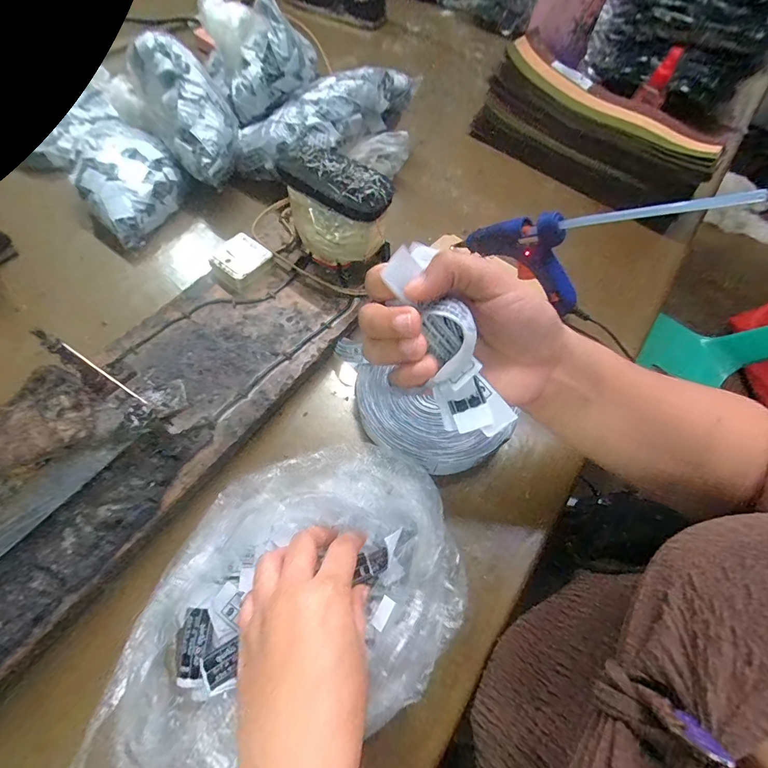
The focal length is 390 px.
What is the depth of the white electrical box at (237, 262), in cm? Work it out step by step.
Edge pixels: (220, 283), (262, 244)
Actual size ≈ 5.6 cm
Apparent size = sqrt((262 - 220)^2 + (283 - 244)^2) = 57 px
Depth = focal length * actual size / apparent size = 390 * 5.6 / 57 = 38.3 cm
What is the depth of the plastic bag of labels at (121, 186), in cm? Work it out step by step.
Edge pixels: (83, 133), (164, 224)
Actual size ≈ 13.7 cm
Apparent size = sqrt((164 - 83)^2 + (224 - 133)^2) = 122 px
Depth = focal length * actual size / apparent size = 390 * 13.7 / 122 = 43.8 cm
